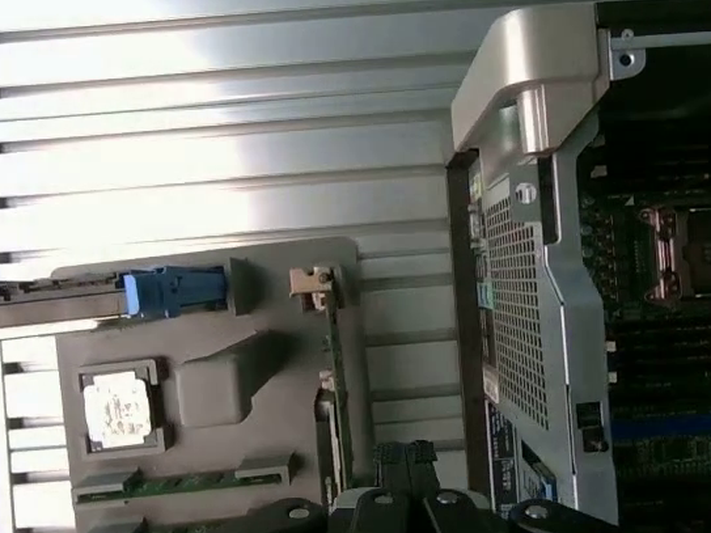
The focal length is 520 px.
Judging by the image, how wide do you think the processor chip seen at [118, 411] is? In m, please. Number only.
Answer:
0.04
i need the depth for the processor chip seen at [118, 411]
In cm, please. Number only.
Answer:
35
